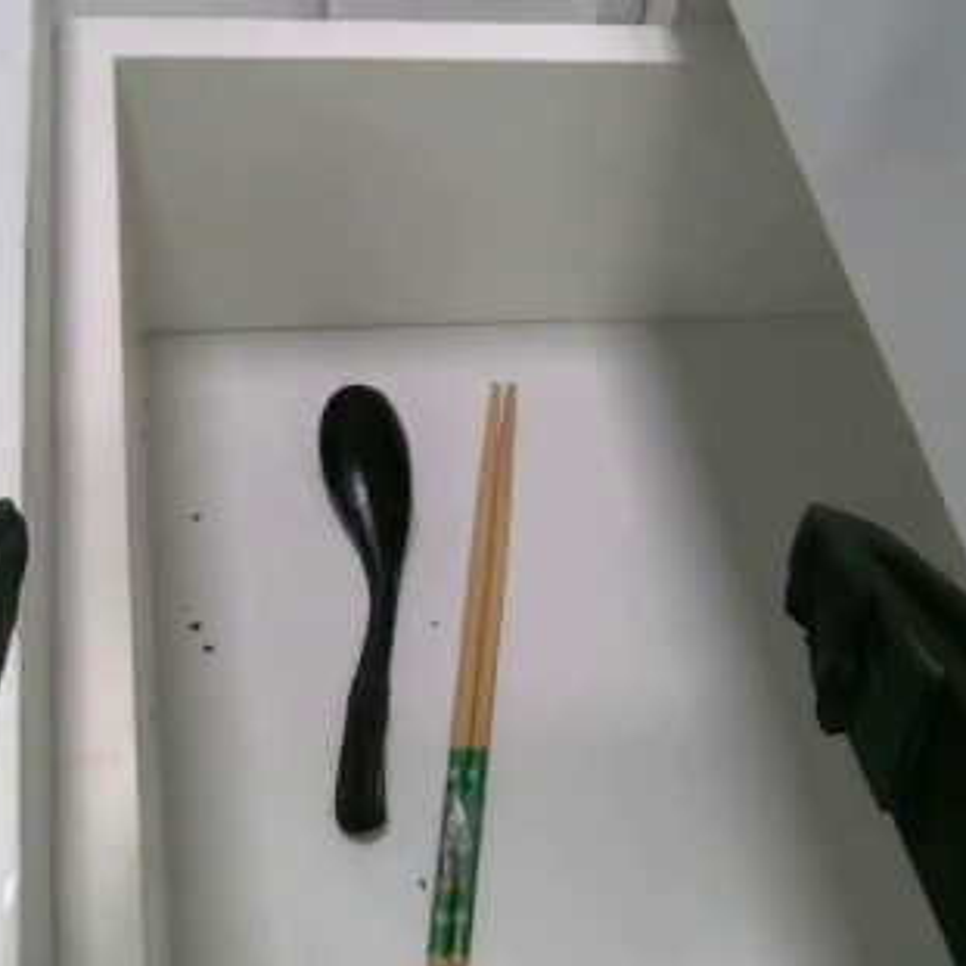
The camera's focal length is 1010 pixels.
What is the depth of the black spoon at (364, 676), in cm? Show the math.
Physical size ~ 17.1 cm
Endpoints: (364, 386), (364, 833)
Apparent size = 833 - 386 = 447 px
Depth = focal length * physical size / apparent size = 1010 * 17.1 / 447 = 38.6 cm
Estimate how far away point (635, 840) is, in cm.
34.3
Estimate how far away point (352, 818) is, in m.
0.34
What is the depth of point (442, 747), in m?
0.35
